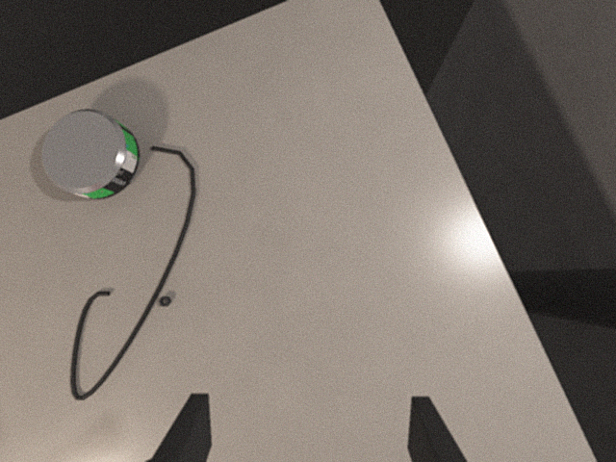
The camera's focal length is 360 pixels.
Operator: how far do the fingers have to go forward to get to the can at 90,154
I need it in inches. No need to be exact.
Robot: 10
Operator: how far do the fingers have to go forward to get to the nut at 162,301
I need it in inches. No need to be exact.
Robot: 9
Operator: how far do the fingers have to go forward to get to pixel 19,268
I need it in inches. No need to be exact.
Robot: 10
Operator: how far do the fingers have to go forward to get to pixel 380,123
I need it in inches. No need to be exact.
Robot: 11
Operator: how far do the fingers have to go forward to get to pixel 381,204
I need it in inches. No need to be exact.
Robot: 10
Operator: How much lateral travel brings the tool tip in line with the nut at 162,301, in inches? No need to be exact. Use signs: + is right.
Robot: -6
